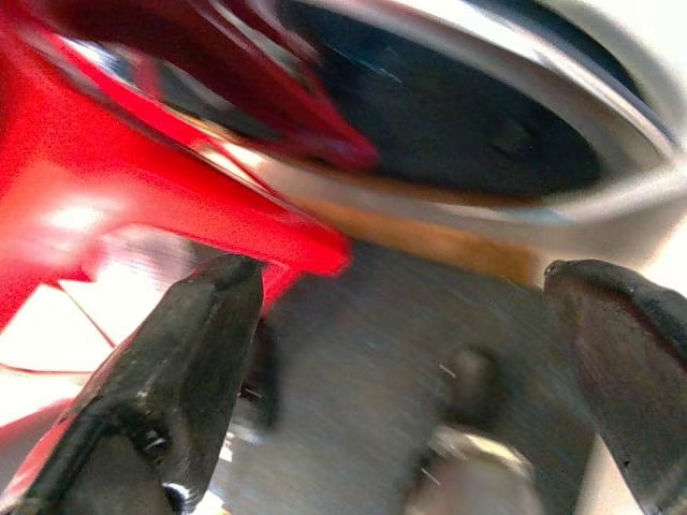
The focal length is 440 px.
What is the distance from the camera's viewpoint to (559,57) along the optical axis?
171 mm

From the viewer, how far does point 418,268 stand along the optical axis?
2.084 feet

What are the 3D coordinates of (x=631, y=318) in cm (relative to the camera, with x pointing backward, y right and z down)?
(-7.2, 4.7, 1.1)

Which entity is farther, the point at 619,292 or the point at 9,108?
the point at 9,108

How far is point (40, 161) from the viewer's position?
0.268 m

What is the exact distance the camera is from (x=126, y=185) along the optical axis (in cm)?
30.0

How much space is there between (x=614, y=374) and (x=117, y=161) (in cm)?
30.8

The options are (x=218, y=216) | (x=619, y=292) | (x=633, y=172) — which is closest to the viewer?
(x=619, y=292)

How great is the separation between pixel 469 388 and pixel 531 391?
88 millimetres

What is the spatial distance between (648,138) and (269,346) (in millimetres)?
563

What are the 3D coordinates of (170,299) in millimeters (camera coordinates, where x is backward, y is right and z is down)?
(-71, -29, 8)

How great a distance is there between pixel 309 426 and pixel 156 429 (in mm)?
646

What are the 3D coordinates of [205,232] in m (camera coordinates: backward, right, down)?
(-0.389, -0.127, -0.017)

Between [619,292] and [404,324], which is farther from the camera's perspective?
[404,324]

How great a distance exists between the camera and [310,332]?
66.5 cm

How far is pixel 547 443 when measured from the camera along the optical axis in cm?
57.8

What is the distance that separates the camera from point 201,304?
2.74 inches

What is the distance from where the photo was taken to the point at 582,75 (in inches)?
7.00

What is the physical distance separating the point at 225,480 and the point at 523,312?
0.526m

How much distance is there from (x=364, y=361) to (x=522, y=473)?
386 millimetres

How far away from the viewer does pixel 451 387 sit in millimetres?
611

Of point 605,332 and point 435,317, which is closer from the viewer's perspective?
point 605,332

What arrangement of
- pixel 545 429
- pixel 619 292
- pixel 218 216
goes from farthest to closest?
pixel 545 429, pixel 218 216, pixel 619 292
